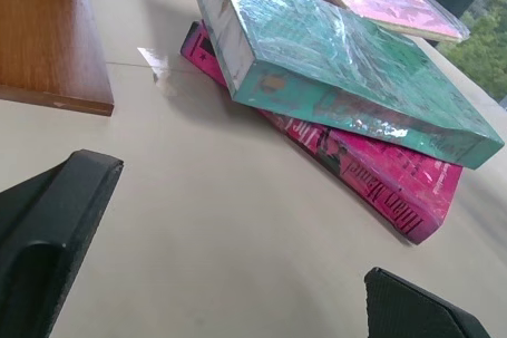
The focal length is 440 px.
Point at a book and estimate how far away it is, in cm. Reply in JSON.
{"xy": [298, 56], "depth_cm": 27.9}
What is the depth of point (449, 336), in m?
0.079
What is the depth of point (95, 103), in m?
0.235
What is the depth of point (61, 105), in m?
0.230
